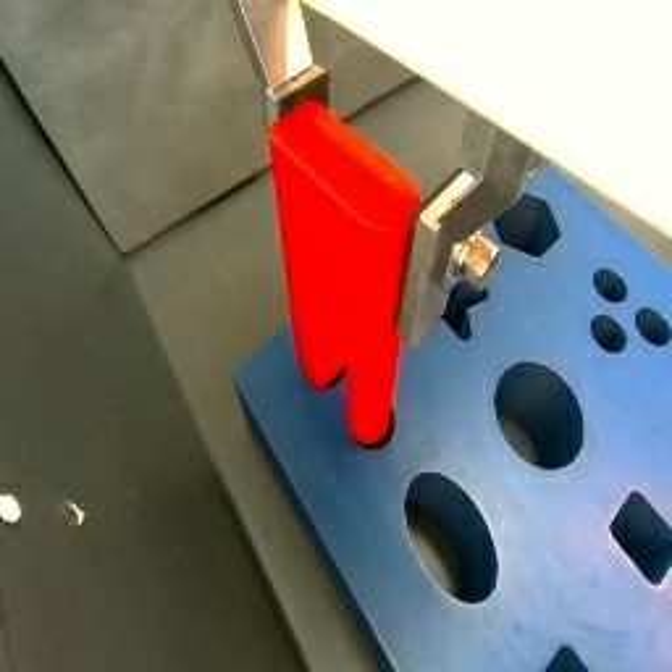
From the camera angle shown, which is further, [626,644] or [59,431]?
[626,644]

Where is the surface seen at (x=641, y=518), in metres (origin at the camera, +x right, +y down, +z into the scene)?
(0.146, 0.063, 0.189)

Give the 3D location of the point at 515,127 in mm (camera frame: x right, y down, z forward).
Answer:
(33, -28, 73)

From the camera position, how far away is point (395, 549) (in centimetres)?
17.5

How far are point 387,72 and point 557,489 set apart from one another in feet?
0.984

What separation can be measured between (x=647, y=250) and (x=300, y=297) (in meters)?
0.217

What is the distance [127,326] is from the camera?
0.236 metres

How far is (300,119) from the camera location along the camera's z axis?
13.1 centimetres

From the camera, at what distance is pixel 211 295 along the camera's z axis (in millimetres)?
289

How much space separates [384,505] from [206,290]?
0.175 meters

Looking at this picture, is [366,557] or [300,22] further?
[366,557]

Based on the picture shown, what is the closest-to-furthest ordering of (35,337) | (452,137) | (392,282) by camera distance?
(392,282) → (35,337) → (452,137)

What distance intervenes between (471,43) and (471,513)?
0.519ft

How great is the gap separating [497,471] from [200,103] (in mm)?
273

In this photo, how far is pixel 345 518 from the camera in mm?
180

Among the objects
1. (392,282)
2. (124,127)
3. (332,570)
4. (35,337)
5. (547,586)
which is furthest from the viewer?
(124,127)

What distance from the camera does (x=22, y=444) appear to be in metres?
0.115

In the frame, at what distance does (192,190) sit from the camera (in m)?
0.311

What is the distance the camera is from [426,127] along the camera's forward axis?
0.363m

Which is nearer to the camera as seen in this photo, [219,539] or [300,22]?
[300,22]

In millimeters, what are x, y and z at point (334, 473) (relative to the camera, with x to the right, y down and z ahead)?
(3, 46, 188)

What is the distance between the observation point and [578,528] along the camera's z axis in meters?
0.179

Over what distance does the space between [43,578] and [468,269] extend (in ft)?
0.401
